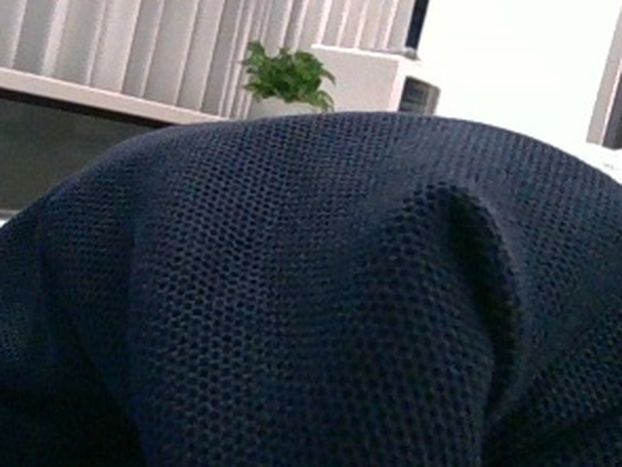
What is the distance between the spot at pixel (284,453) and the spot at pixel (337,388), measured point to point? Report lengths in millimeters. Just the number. 6
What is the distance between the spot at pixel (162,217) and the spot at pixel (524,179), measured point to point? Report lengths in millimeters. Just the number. 35
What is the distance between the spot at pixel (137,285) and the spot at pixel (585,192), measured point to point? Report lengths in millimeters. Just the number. 45
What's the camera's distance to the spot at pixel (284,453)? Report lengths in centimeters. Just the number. 6.5
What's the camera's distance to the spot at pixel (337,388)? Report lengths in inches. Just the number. 2.6
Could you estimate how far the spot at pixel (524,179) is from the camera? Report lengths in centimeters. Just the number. 8.5
